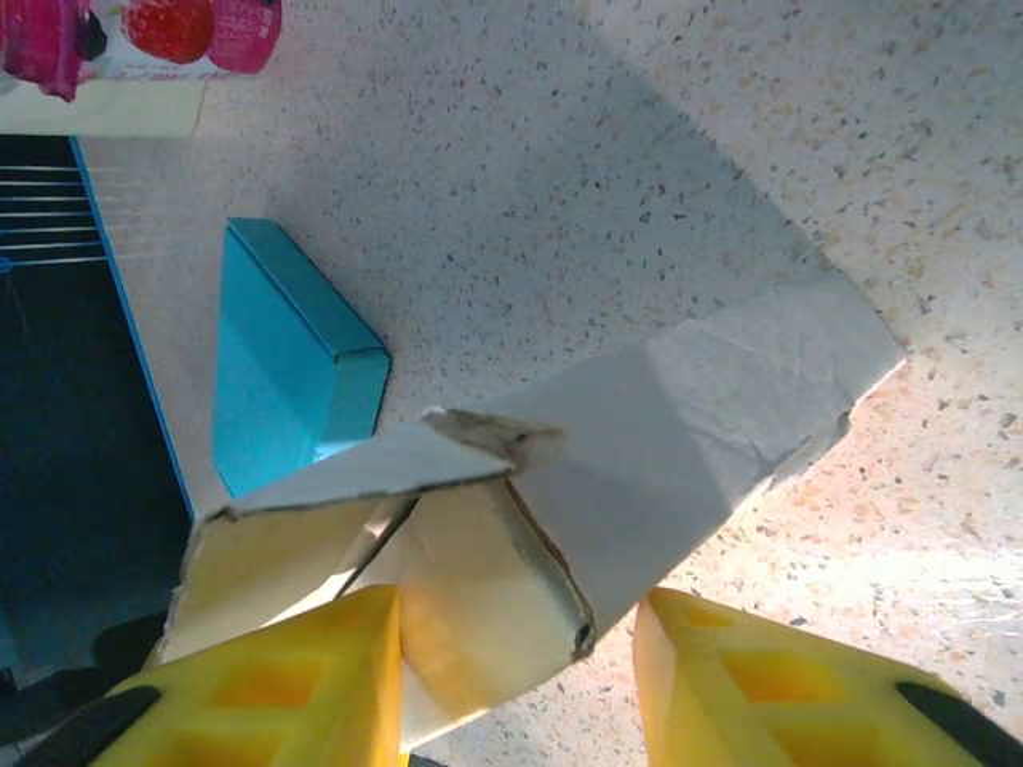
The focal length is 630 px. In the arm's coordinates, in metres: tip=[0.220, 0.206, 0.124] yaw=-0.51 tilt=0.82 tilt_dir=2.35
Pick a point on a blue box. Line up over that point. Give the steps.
Blue box: at (286, 360)
Spot straight below the gripper: (523, 622)
Error right in the image ≈ -0.258 m
Error up in the image ≈ -0.009 m, after correcting for the viewing angle (in raw pixels, the point is above the landing spot)
Image right, in the arm's axes = (cos(yaw), sin(yaw)) = (cos(-0.51), sin(-0.51)) = (0.873, -0.488)
Image up, in the arm's axes = (-sin(yaw), cos(yaw)) = (0.488, 0.873)
Move = error right × image right + error up × image up = -0.258 × (0.873, -0.488) + (-0.009) × (0.488, 0.873) = (-0.230, 0.118) m
Goal = tip + move = (0.220, 0.206) + (-0.230, 0.118) = (-0.010, 0.324) m
Length of the move = √((-0.230)² + 0.118²) = 0.259 m
Lined up before moving (within 0.02 m)? 0.259 ≥ 0.02, so no
